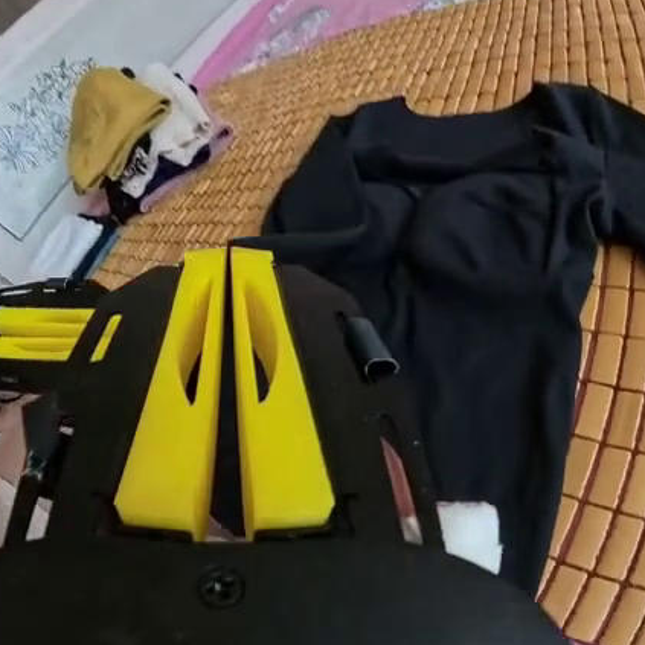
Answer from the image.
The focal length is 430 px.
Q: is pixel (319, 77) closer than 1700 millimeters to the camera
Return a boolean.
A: True
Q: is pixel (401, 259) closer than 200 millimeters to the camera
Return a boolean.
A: False
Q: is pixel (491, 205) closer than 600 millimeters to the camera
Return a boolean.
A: True
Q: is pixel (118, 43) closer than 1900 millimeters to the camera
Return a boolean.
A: True
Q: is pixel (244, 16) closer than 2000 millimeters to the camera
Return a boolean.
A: True
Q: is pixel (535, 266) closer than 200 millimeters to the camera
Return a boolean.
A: False
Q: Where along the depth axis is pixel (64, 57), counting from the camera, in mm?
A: 906 millimeters.
